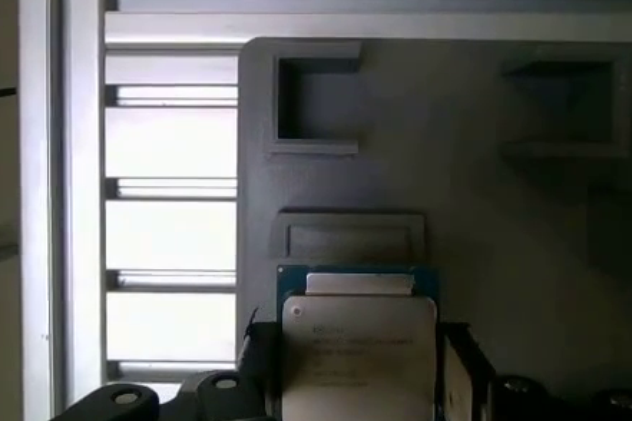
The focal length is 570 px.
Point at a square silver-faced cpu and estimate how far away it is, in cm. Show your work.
Position in the image: (358, 367)
Endpoints: (283, 370), (436, 370)
Size in pixels = 436 - 283 = 153 px
True size: about 4.2 cm
Distance = focal length * true size / size in pixels = 570 * 4.2 / 153 = 15.6 cm
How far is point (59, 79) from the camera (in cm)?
24.3
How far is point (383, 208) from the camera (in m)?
0.232
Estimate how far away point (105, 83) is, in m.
0.240
